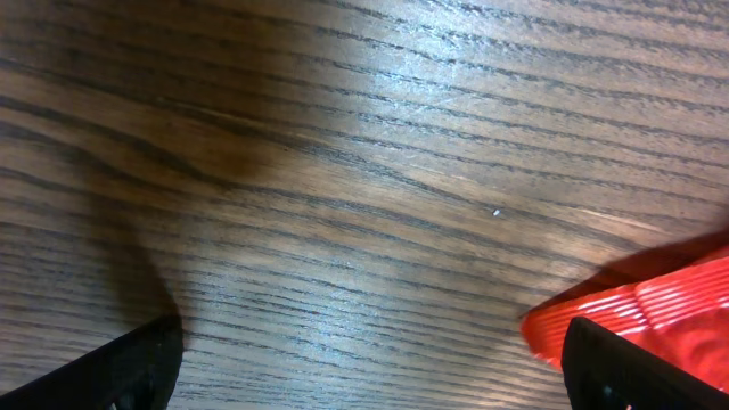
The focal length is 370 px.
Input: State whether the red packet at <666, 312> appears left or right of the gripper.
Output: Right.
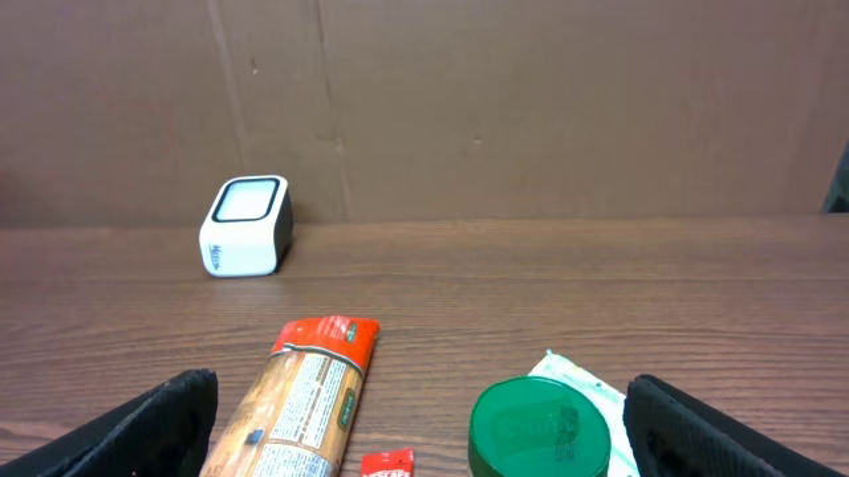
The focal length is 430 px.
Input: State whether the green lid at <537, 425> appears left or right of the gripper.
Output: Right.
